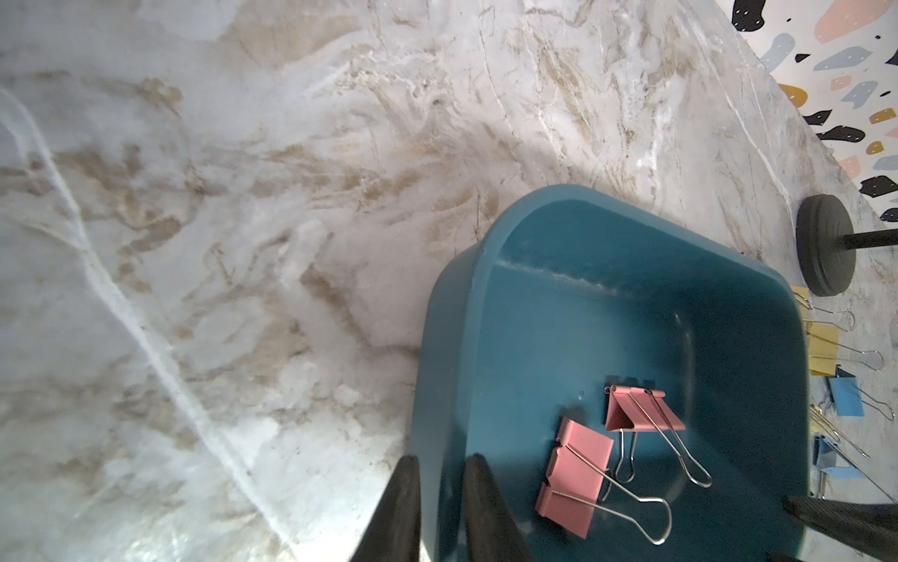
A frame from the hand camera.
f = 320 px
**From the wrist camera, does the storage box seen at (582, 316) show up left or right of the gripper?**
right

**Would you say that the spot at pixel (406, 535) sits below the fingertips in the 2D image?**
yes

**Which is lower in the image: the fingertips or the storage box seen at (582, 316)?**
the fingertips

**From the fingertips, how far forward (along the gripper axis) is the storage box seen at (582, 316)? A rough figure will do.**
around 11 centimeters

